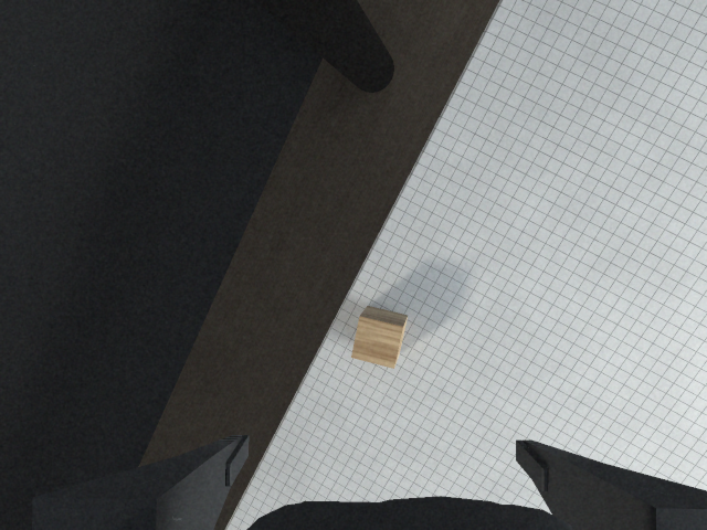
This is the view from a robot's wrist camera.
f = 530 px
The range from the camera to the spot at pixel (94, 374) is 85.8 cm.
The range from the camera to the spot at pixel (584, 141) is 35.3 cm.
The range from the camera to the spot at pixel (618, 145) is 34.9 cm.
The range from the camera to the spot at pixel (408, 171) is 108.9 cm.
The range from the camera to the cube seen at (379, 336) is 37.0 cm.
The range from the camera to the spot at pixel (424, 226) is 38.3 cm.
